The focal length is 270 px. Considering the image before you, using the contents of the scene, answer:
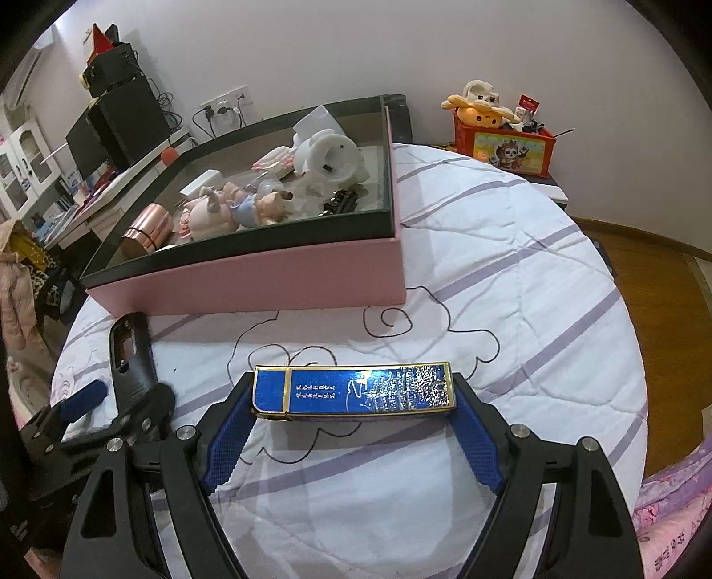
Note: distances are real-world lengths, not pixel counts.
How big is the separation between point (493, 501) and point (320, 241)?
135 millimetres

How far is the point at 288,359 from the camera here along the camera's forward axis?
0.464 feet

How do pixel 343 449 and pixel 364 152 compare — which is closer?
pixel 343 449

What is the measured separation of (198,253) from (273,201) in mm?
75

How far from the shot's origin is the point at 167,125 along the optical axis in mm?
818

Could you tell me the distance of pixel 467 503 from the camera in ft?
0.272

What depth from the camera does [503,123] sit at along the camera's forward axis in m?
0.620

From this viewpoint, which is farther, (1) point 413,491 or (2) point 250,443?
(2) point 250,443

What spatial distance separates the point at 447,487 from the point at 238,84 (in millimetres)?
1277

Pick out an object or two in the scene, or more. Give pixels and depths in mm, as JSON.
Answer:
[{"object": "quilt", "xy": [490, 276], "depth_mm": 144}]

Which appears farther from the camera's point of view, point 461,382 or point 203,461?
point 461,382

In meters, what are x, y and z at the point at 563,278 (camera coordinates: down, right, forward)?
(-0.017, 0.130, 0.131)

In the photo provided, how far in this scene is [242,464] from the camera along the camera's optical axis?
0.111 metres

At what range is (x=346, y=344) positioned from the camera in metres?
0.140

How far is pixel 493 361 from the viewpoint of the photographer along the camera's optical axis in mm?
117

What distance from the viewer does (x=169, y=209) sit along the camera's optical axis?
0.911 feet

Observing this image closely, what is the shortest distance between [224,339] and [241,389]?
7.0cm

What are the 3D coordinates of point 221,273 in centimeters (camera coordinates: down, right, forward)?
(-1.7, -7.0, 13.6)
